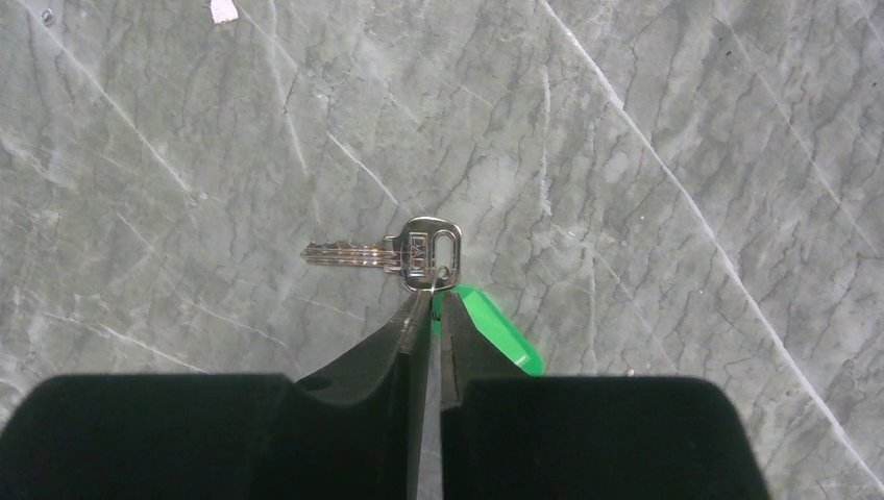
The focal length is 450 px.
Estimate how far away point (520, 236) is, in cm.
15.2
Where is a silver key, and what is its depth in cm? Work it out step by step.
Location: (403, 254)
Edges: (301, 253), (459, 253)
Span in pixels = 459 − 301 = 158 px
Real span ≈ 5.3 cm
Depth = focal length × real span / span in pixels = 450 × 5.3 / 158 = 15.1 cm
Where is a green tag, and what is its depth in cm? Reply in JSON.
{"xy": [492, 323], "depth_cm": 15.0}
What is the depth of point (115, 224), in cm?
15.2
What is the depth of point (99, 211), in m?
0.151
